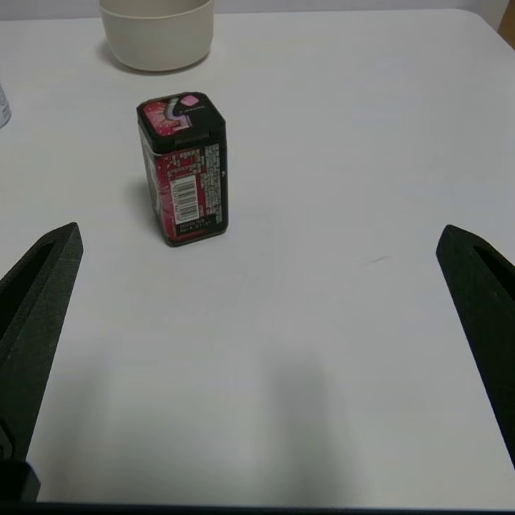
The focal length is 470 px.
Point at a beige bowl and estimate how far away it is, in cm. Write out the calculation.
Location: (159, 29)
Edges: (106, 35), (212, 35)
Span in the image = 212 - 106 = 106 px
True span: about 10.3 cm
Distance = focal length * true span / span in the image = 470 * 10.3 / 106 = 45.7 cm
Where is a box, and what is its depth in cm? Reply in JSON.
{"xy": [181, 122], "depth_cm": 24.8}
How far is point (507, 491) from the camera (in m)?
0.20
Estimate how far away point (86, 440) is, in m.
0.21
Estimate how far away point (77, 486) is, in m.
0.20
